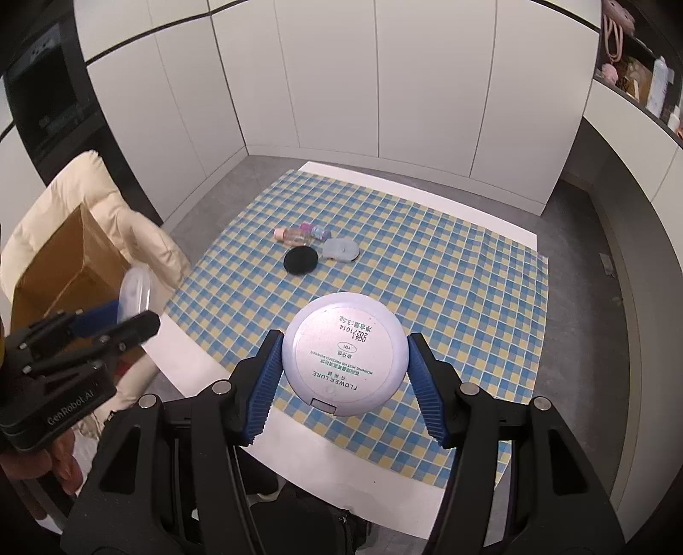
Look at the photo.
the round white compact at (x=344, y=357) camera depth (mm) = 107
pixel (x=317, y=384) to the round white compact at (x=344, y=357) straight line (mm) = 16
lens-to-pixel (x=504, y=263) distance (mm) = 416
